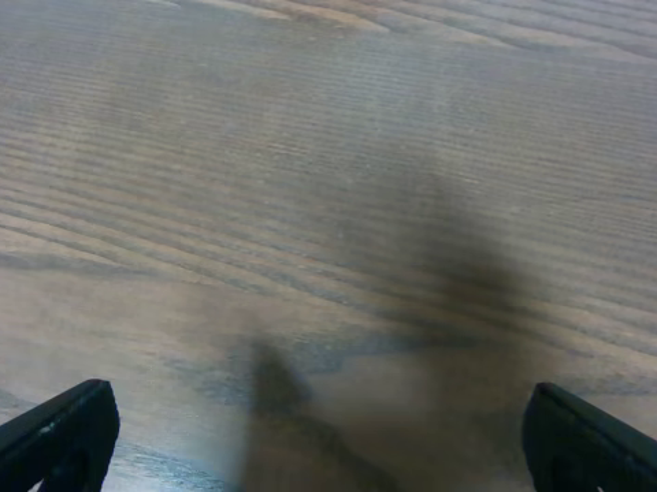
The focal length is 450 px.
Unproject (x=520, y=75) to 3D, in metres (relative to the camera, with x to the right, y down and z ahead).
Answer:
(0.107, -0.095, 0.251)

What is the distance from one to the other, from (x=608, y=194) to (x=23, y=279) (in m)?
0.273

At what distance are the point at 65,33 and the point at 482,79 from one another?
0.253 meters

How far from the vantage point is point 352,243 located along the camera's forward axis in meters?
0.202

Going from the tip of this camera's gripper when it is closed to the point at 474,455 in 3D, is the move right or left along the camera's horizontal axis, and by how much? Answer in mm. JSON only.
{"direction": "right", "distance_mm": 57}

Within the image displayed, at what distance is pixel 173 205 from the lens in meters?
0.211

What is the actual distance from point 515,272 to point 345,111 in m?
0.118

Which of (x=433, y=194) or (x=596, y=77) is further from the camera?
(x=596, y=77)

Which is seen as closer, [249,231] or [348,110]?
[249,231]

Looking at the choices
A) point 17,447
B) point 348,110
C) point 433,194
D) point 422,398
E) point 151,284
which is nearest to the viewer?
point 17,447

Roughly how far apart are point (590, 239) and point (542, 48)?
0.127 meters

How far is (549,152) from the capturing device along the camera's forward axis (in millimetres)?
226

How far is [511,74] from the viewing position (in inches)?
9.89

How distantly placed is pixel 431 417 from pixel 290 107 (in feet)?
0.551

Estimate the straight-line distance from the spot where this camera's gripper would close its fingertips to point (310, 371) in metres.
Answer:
0.082

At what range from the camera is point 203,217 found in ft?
0.682

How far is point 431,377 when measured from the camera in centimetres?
17.5

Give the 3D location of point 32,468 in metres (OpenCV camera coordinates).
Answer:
(-0.047, 0.035, 0.068)

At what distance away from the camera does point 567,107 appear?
24.0 centimetres

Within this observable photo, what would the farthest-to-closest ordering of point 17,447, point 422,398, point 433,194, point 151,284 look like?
point 433,194 → point 151,284 → point 422,398 → point 17,447

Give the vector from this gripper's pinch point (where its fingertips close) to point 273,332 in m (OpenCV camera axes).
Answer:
(-0.019, 0.002, 0.088)

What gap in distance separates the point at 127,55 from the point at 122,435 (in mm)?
212

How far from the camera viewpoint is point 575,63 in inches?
10.07

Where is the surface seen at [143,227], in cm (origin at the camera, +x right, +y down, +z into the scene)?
(-8.7, -0.9, 20.5)

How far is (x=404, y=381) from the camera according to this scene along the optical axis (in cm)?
17.4

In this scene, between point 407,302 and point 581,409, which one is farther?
point 407,302

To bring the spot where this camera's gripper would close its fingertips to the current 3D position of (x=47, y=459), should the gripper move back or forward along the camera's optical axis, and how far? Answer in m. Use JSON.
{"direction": "back", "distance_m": 0.023}
